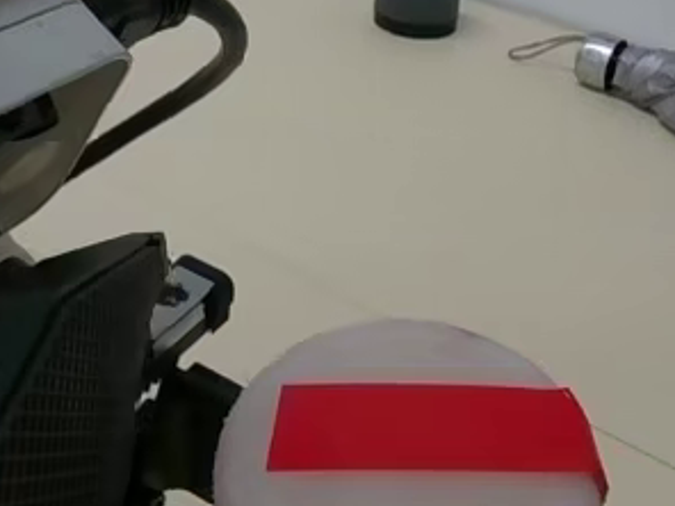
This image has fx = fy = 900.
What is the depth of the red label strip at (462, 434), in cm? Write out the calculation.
Physical span ≈ 4.0 cm
Endpoints: (278, 419), (596, 445)
Span in pixels = √((596 − 278)² + (445 − 419)²) = 319 px
Distance = focal length × physical span / span in pixels = 900 × 4.0 / 319 = 11.3 cm
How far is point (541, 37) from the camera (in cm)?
69.9
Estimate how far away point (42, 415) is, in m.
0.069
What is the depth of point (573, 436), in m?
0.112
